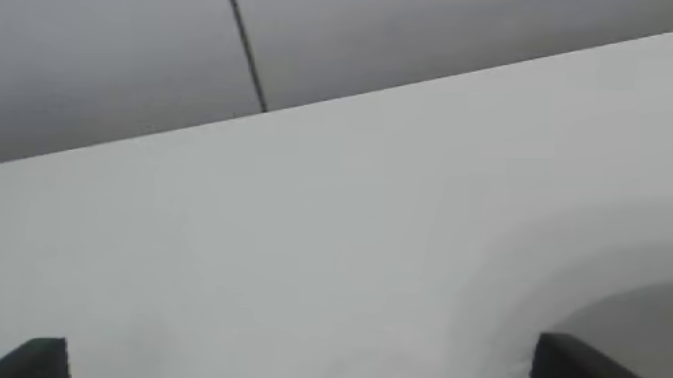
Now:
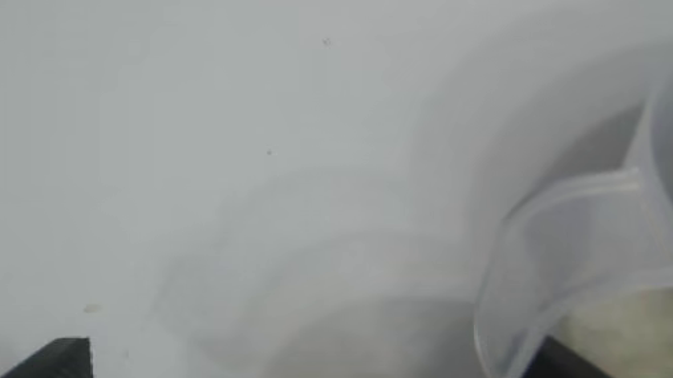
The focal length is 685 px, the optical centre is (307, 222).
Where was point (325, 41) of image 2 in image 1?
[383, 244]
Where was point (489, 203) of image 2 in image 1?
[475, 374]
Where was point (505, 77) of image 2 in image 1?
[498, 276]
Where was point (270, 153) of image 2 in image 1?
[345, 333]
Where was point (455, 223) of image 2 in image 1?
out of view
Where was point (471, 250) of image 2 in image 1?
out of view
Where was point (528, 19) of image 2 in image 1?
[521, 225]
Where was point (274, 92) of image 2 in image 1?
[349, 286]
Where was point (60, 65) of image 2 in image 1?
[219, 264]
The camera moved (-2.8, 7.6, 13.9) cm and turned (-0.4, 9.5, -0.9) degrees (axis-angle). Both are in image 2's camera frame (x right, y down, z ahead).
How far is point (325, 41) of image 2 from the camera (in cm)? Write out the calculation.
Same point in image 1: (383, 244)
Lens distortion: small
With the camera's turn undone = (383, 244) rotated by (0.4, -9.5, 0.9) degrees = (269, 239)
Shift in y = 239 - 41 = 198 px
Pixels from centre = 239 - 222 = 17 px
Depth = (focal length * move down - pixels from centre * move ahead) / shift = (685 * 7.6 - 17 * 13.9) / 198 = (5206 - 236.3) / 198 = 4969.7 / 198 = 25.1 cm
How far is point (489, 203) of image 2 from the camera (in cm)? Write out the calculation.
Same point in image 1: (475, 374)
Lens distortion: small
With the camera's turn undone = (475, 374) rotated by (0.4, -9.5, 0.9) degrees = (356, 367)
Shift in y = 367 - 203 = 164 px
Pixels from centre = 367 - 222 = 145 px
Depth = (focal length * move down - pixels from centre * move ahead) / shift = (685 * 7.6 - 145 * 13.9) / 164 = (5206 - 2015.5) / 164 = 3190.5 / 164 = 19.5 cm
